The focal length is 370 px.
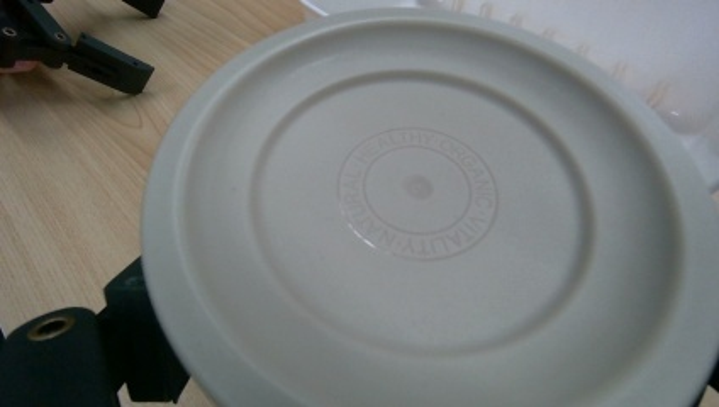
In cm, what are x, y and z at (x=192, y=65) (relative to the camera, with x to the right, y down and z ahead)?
(-11.8, -9.8, 26.0)

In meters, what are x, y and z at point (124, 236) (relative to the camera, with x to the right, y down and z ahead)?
(-0.116, 0.017, 0.181)

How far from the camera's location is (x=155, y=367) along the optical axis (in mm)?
64

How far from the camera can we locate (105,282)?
168 millimetres

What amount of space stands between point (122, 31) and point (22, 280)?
210 mm

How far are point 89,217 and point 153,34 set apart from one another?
0.17m

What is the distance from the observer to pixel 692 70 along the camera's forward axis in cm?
20.2

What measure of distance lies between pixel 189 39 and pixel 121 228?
16.7cm

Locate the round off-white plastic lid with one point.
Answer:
(424, 212)

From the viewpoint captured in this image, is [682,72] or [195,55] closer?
[682,72]

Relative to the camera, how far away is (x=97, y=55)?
212 mm

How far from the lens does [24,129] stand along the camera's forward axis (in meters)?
0.23

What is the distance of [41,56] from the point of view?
7.75 inches

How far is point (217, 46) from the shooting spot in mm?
272

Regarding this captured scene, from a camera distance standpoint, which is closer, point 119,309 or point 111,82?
point 119,309

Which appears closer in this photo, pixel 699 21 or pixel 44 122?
pixel 699 21

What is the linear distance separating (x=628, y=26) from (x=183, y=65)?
0.28 meters

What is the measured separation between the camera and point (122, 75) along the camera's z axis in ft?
0.74
